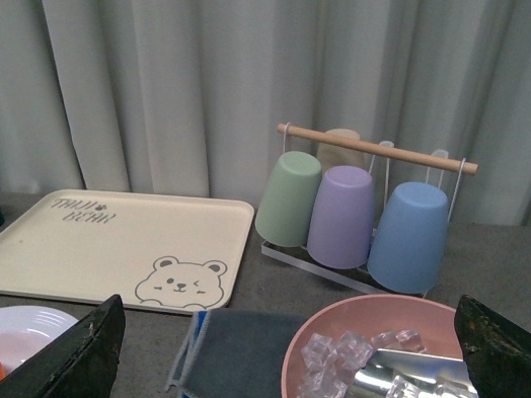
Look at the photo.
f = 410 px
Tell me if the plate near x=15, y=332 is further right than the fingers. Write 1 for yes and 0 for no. 0
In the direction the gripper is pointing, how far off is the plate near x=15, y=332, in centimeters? 24.0 cm
